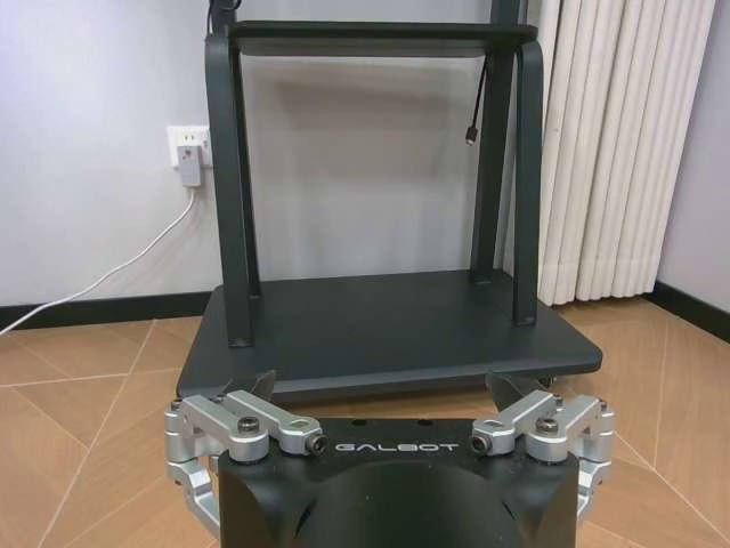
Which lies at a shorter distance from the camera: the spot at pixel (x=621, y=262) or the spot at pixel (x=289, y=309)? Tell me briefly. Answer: the spot at pixel (x=289, y=309)
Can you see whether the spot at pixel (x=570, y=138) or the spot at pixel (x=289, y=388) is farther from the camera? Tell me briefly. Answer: the spot at pixel (x=570, y=138)
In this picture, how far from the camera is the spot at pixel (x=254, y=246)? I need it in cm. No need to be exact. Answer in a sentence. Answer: I'd say 93 centimeters.
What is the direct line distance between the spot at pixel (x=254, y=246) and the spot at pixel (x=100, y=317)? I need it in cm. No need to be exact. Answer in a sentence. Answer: They're about 43 centimeters apart.
